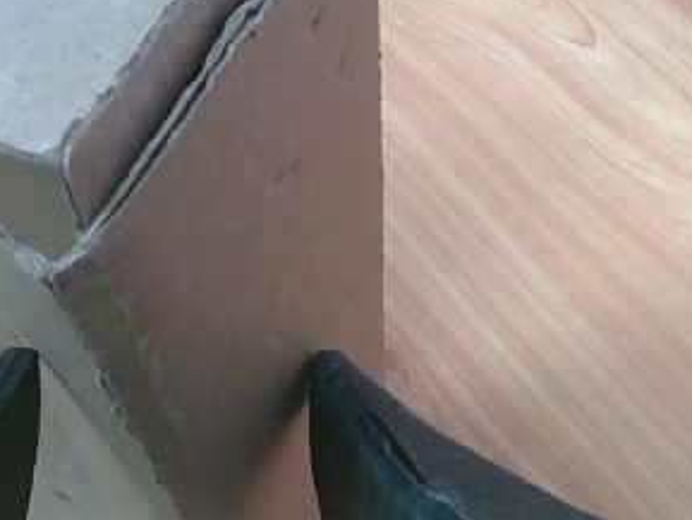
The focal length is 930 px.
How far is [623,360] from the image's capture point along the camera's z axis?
0.260 meters

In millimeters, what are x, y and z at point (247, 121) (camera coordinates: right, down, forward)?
(-11, -15, 99)

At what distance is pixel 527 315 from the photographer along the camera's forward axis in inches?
10.55

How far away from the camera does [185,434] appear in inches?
4.59

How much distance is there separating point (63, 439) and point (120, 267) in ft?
0.632

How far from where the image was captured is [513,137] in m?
0.295

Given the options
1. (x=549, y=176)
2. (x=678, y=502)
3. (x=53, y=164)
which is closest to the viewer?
(x=53, y=164)

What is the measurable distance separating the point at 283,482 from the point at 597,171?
164mm

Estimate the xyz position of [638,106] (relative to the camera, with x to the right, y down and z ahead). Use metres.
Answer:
(0.085, -0.046, 0.296)

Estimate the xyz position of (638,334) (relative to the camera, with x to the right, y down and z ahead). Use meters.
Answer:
(0.076, 0.019, 0.263)

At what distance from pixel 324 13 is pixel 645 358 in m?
0.181

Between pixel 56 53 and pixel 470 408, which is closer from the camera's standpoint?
pixel 56 53

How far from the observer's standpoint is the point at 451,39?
1.034 ft

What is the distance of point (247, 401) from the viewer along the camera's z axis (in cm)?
13.0

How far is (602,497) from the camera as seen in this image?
0.244 meters

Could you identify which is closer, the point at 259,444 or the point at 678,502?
the point at 259,444

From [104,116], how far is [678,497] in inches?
8.05

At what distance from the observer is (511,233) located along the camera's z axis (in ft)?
0.920

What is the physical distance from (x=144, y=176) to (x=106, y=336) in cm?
1.8

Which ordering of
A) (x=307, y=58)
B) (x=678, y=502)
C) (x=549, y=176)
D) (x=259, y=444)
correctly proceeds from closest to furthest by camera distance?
(x=307, y=58)
(x=259, y=444)
(x=678, y=502)
(x=549, y=176)

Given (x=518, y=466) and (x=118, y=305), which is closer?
(x=118, y=305)

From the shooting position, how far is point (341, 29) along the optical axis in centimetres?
11.2

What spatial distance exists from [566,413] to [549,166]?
76 millimetres
